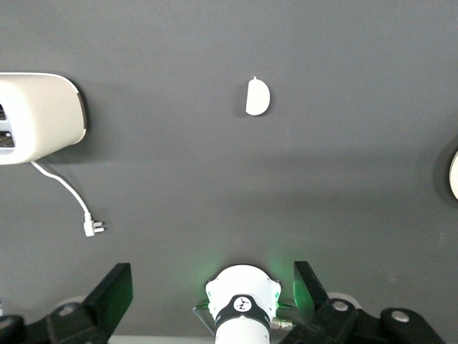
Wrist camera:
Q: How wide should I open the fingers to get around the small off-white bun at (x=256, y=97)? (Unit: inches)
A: The small off-white bun at (x=256, y=97): about 1.7 inches.
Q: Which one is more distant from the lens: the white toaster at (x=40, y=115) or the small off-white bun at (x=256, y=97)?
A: Looks like the small off-white bun.
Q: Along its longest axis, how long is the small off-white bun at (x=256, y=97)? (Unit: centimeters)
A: About 6.7 centimeters.
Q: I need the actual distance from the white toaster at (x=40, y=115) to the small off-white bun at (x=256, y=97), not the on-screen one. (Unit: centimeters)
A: ~35.6 centimeters
